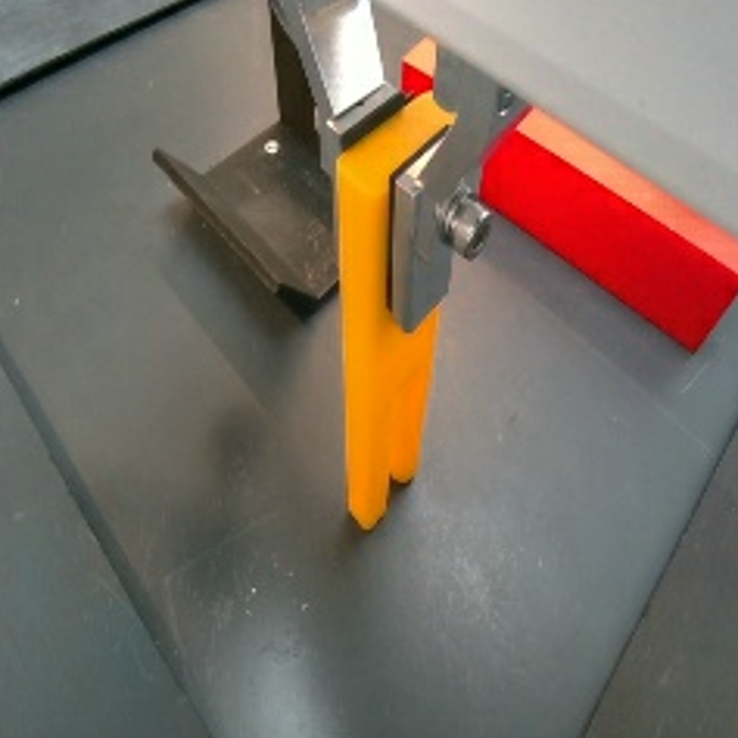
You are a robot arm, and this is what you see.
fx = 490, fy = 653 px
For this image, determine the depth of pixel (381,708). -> 20.5 centimeters
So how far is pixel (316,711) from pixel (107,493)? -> 13.0 centimeters
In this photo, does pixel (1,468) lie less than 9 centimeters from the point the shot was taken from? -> no
